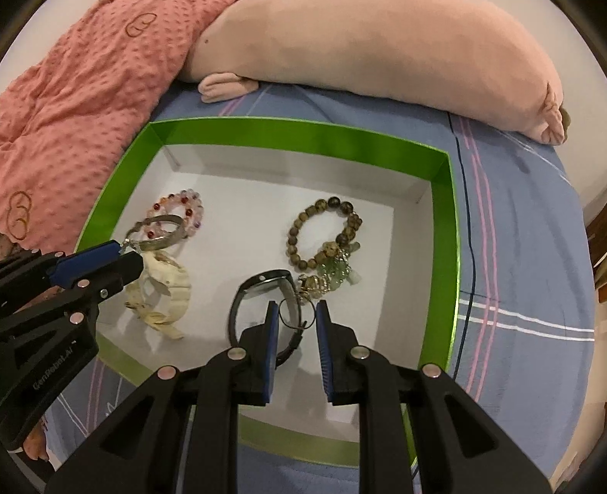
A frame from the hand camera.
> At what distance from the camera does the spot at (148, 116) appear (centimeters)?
27.0 cm
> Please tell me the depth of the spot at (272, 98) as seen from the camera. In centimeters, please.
28.4 cm
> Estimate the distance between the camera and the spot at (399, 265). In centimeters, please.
18.4 cm
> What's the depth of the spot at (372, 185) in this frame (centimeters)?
19.7 cm
